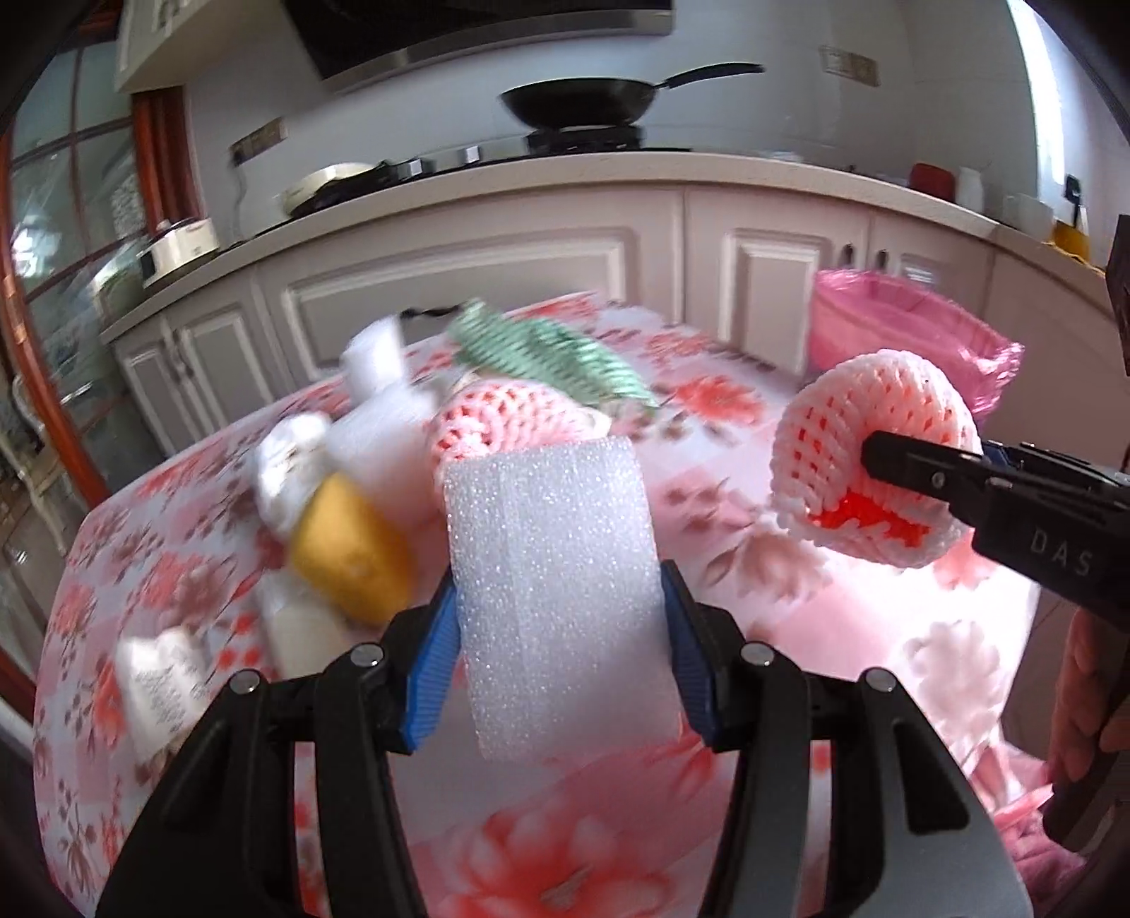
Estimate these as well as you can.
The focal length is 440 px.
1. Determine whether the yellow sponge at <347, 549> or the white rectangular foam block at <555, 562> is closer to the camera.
It looks like the white rectangular foam block is nearer.
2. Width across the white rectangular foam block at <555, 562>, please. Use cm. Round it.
5 centimetres or so.
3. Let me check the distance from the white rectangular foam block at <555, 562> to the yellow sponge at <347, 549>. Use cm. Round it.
Just about 12 centimetres.
